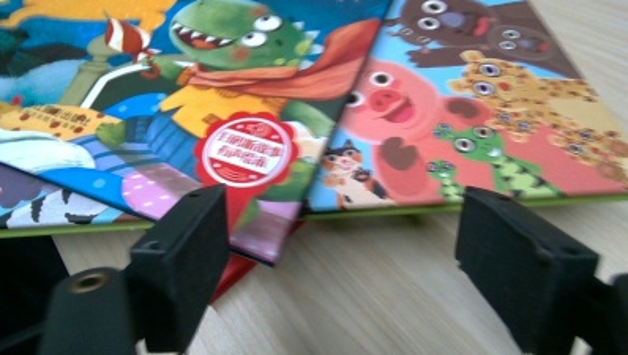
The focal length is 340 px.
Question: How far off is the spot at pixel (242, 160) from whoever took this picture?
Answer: 11.3 centimeters.

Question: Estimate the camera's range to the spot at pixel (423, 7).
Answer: 18.0 centimeters.

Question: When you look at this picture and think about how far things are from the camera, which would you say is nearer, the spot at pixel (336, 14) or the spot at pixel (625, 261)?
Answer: The spot at pixel (625, 261).

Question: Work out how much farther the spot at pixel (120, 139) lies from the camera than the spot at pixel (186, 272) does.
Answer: 5.5 centimeters.

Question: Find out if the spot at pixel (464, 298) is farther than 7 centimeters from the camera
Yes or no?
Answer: Yes.

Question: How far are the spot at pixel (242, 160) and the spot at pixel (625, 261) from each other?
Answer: 15.6 centimeters.

